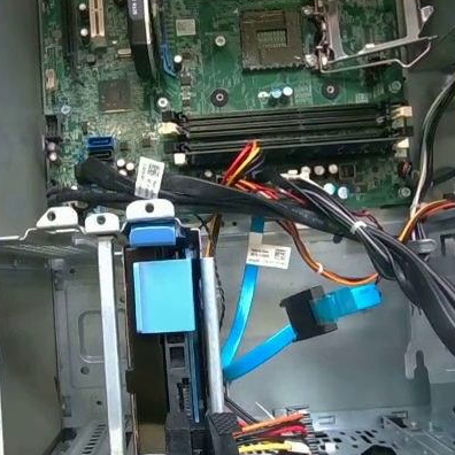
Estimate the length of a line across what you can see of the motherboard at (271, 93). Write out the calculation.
True size ≈ 24.3 cm
Edges: (45, 93), (405, 93)
Size in pixels = 405 - 45 = 360 px
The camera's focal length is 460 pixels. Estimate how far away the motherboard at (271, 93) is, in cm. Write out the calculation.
Distance from the camera = focal length * true size / size in pixels = 460 * 24.3 / 360 = 31.1 cm
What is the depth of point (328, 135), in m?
0.30
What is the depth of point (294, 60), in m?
0.31
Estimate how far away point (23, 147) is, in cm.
26.3
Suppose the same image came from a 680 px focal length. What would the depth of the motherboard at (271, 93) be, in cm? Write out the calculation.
Distance from the camera = focal length * true size / size in pixels = 680 * 24.3 / 360 = 45.9 cm
